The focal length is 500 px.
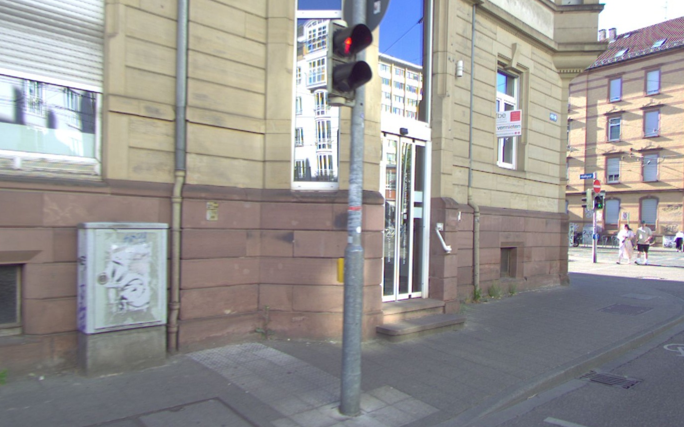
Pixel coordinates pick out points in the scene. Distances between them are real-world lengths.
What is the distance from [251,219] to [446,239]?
2856mm

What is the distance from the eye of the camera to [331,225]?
5.91m

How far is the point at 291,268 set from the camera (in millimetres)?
5910

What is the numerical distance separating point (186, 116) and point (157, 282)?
1.77 meters

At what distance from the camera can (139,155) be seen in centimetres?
507

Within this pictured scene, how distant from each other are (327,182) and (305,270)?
3.72 feet

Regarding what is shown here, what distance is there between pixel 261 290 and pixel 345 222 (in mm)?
1269

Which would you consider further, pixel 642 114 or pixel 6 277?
pixel 642 114

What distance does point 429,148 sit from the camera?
23.9 ft

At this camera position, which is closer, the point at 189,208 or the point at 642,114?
the point at 189,208

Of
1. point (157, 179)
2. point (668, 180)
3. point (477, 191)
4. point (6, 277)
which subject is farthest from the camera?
point (668, 180)

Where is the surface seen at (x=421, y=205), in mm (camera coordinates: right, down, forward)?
(1157, -107, 7330)

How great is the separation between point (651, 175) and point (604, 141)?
206 inches

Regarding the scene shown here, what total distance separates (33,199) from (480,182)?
772 cm

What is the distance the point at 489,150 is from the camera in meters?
9.97

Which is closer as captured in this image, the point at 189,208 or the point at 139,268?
the point at 139,268

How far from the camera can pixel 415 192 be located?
7089 millimetres

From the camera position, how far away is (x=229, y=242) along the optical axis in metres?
5.63

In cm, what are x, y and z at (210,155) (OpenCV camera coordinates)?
(-149, -63, 555)

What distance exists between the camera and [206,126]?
18.0 ft

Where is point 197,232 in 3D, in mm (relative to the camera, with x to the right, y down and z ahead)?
(-1584, 199, 5342)

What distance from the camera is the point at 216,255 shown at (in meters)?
5.51

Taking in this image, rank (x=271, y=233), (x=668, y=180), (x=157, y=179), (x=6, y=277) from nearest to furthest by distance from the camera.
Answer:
(x=6, y=277) → (x=157, y=179) → (x=271, y=233) → (x=668, y=180)
